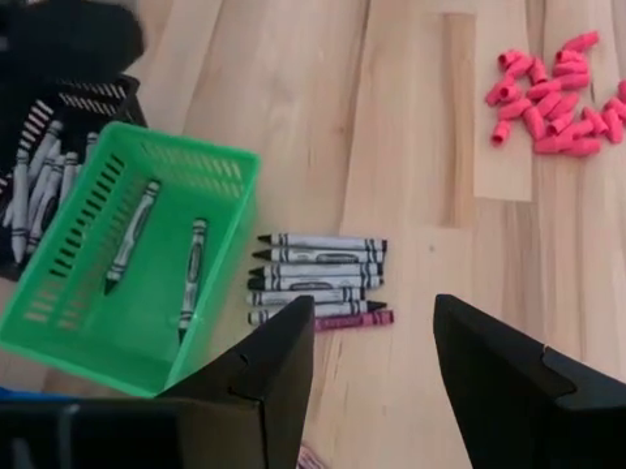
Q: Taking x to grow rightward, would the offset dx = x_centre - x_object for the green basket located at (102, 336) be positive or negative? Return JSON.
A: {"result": "positive"}
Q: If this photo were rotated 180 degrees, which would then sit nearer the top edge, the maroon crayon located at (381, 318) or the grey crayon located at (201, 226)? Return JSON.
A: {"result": "the maroon crayon"}
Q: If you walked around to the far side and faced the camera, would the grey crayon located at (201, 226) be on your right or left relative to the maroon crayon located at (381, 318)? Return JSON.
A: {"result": "right"}
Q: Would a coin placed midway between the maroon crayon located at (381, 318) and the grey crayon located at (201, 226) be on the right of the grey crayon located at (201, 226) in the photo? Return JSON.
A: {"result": "yes"}
